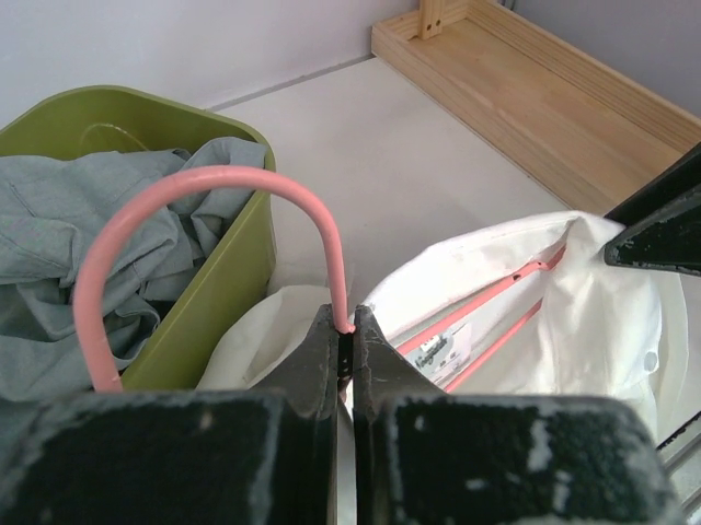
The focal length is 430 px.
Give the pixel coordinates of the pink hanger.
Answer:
[220,178]

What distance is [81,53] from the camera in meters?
0.558

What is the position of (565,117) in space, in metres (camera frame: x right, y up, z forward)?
(0.341, 0.235, 0.680)

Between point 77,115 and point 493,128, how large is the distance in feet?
1.760

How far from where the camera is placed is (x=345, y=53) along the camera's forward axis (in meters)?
0.782

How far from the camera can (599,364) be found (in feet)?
0.770

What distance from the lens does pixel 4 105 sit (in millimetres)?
554

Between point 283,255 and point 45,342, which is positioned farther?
point 283,255

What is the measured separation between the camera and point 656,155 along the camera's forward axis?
2.070 ft

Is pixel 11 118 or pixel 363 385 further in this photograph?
pixel 11 118

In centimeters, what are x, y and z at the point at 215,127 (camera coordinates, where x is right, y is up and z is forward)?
(-13.8, 13.5, 42.2)

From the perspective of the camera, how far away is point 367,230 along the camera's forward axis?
557 millimetres

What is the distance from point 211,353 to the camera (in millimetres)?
410

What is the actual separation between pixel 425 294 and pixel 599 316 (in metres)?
0.110

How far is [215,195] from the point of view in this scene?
1.186ft

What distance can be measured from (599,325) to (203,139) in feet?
1.295

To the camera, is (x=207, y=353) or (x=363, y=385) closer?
(x=363, y=385)

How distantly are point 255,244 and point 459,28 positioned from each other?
67.5 cm
